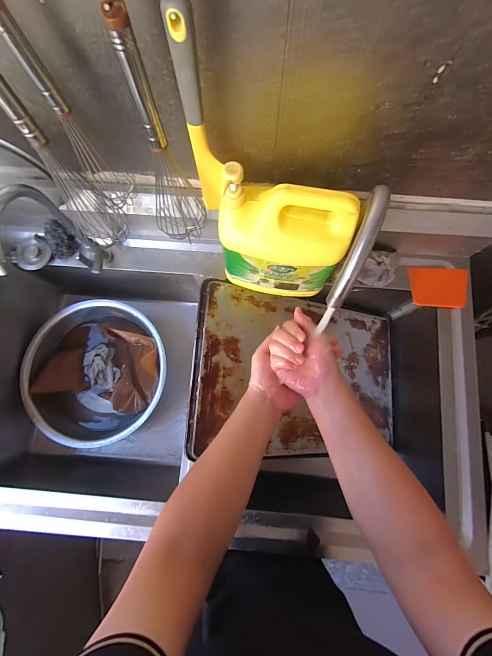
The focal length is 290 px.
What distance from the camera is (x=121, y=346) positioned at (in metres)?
0.890

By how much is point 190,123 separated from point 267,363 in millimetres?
362

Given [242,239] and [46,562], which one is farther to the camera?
[46,562]

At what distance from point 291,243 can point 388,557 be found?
441mm

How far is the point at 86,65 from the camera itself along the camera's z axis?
377mm

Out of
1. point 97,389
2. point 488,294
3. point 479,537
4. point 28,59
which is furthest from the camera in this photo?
point 488,294

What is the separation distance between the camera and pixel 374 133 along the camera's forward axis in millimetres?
432

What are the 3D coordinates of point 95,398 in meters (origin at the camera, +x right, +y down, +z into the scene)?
(-0.441, 0.206, 0.853)

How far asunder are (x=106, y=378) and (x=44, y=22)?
74.9 cm

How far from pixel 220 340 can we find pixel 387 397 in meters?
0.542

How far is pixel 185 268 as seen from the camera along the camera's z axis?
716 mm

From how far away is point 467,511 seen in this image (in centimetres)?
59.3

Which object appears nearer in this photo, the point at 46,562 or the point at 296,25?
the point at 296,25

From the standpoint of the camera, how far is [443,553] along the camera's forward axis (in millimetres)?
321

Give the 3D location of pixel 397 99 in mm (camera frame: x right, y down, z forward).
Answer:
(198, -298, 381)

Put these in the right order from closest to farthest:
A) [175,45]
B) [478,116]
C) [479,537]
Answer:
[175,45] → [478,116] → [479,537]

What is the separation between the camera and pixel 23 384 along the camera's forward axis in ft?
2.657

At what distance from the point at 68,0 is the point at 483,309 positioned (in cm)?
144.5

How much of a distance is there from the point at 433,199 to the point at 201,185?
44.5 cm

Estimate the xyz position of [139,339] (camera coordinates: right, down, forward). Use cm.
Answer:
(-31.8, 3.4, 86.9)

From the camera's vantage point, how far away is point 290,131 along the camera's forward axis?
44.6 cm

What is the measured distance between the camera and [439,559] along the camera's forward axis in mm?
320

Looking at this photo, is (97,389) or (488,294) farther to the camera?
(488,294)
